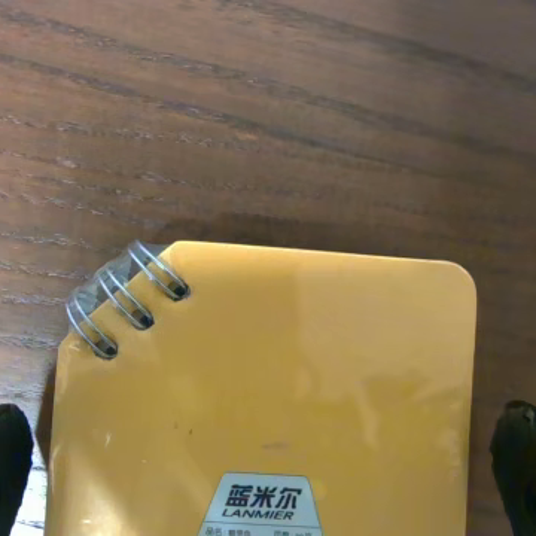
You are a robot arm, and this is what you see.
[request] Homework: given the wrist camera view, must the robot's hand move up or down to point directly at the small yellow square box at (274,402)? Return JSON.
[reply] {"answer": "up"}
[request] Compute the depth of the small yellow square box at (274,402) in camera coordinates. Give it in mm. Return JSON.
[reply] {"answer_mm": 89}
[request] Which way is the small yellow square box at (274,402) from the fingertips, left or right, and how far in mm? Return JSON. Count right as positive.
[reply] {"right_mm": 4}
